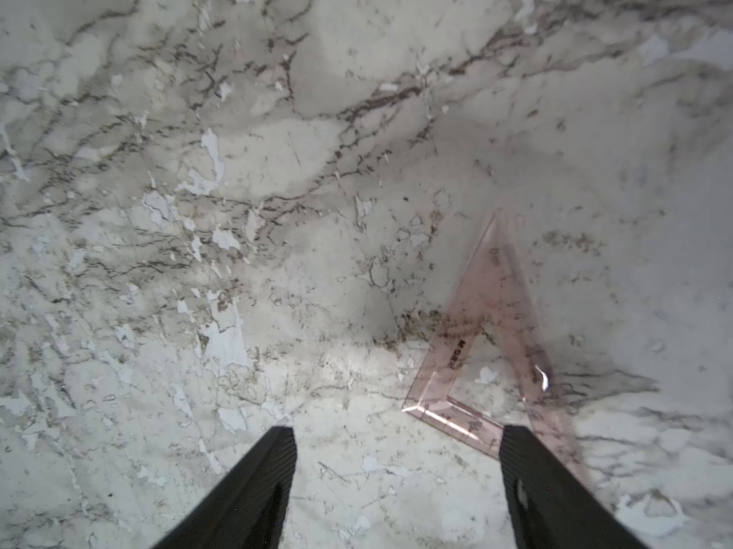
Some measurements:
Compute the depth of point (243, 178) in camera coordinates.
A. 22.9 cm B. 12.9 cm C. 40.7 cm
B
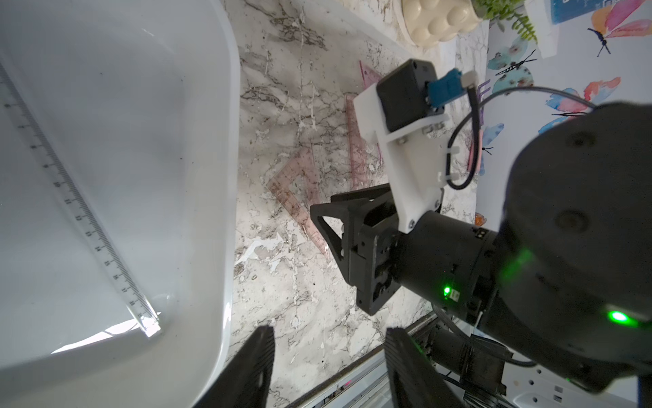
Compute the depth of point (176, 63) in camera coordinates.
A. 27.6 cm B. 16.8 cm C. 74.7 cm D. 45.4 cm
B
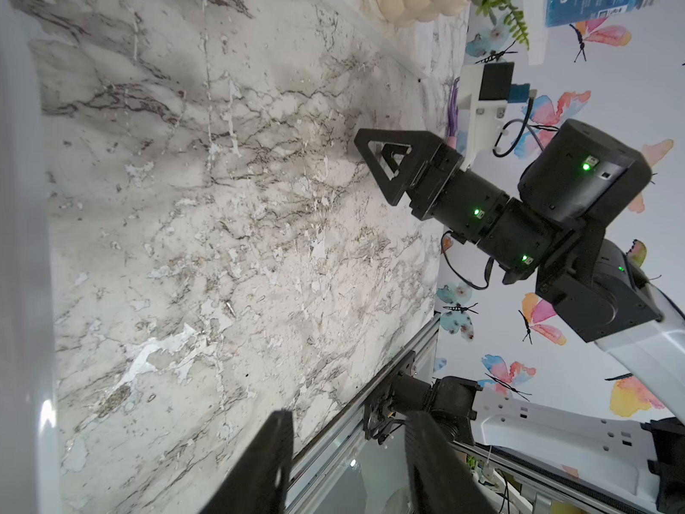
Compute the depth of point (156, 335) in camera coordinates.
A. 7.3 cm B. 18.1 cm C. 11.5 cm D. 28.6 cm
B
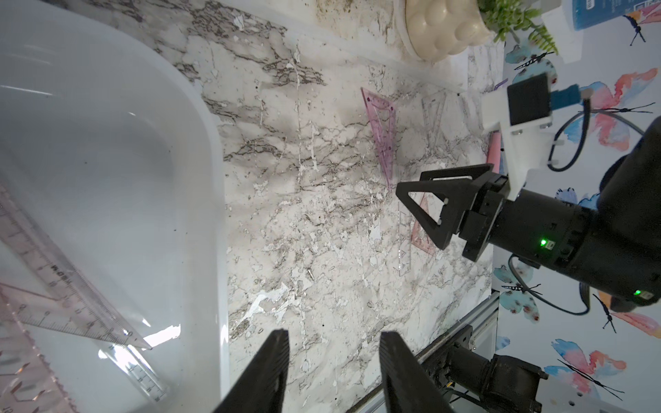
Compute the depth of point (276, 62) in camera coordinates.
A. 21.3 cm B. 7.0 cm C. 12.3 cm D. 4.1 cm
A
